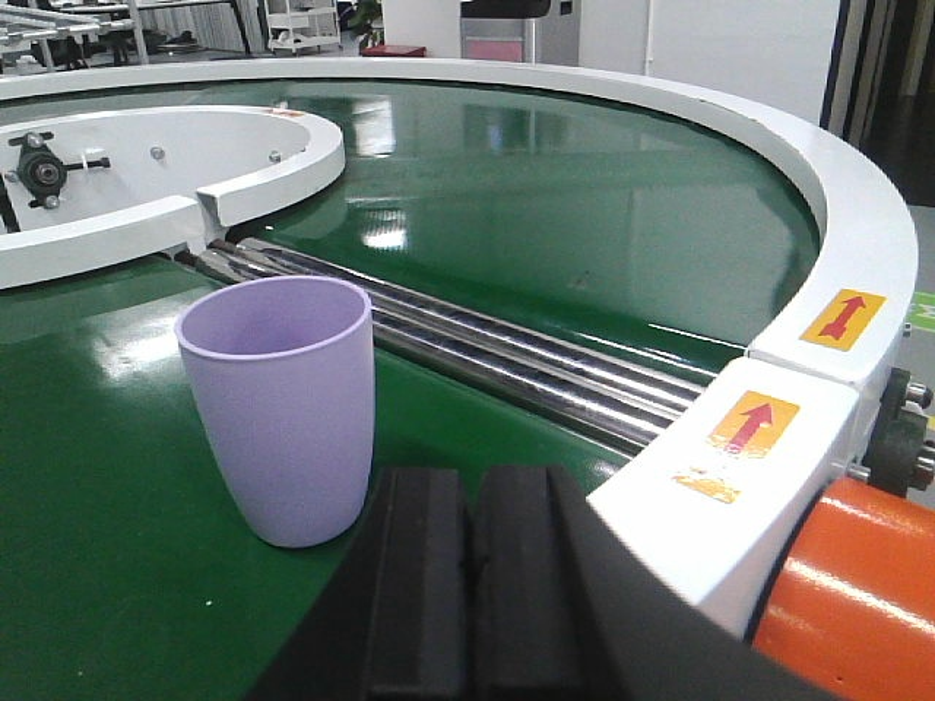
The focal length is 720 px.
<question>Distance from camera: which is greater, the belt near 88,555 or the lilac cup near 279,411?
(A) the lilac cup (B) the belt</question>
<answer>B</answer>
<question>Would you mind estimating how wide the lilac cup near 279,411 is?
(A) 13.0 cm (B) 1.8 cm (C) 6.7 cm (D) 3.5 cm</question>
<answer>C</answer>
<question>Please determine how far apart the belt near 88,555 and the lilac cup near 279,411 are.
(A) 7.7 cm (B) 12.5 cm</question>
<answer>B</answer>
